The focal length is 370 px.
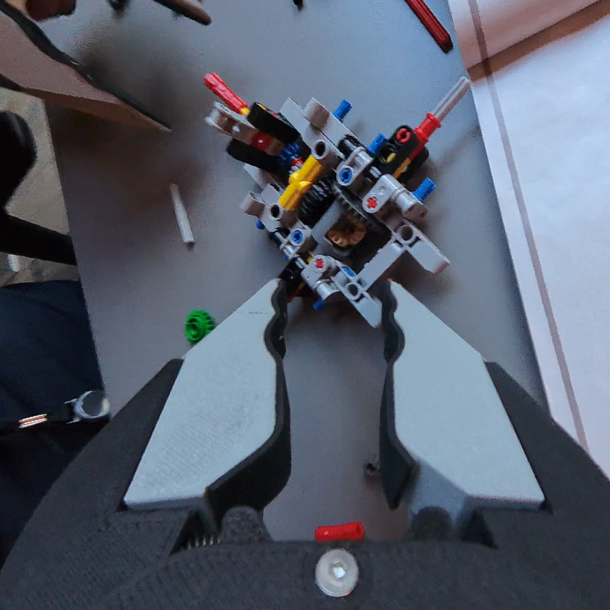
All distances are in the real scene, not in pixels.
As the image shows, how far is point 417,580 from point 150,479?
47mm

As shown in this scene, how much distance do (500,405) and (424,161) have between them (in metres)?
0.114

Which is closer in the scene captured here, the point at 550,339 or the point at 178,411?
the point at 178,411

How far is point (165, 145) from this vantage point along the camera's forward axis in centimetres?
24.5

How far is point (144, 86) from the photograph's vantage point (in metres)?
0.256

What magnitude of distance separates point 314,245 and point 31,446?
288mm

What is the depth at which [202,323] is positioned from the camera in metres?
0.218

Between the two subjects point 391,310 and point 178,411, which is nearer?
point 178,411

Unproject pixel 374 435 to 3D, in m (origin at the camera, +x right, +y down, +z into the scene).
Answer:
(0.033, 0.061, 0.167)

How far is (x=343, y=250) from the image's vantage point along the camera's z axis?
0.165m

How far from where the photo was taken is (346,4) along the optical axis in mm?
176

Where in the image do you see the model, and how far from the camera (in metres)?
(333, 190), 0.154 metres

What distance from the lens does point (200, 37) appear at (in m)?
0.228

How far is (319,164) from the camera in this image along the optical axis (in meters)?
0.151

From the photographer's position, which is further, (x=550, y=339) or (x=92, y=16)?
(x=92, y=16)

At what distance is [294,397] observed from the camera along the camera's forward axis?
19.1 cm

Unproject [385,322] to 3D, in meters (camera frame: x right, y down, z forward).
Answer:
(0.029, 0.007, 0.125)

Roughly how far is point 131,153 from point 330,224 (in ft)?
0.580
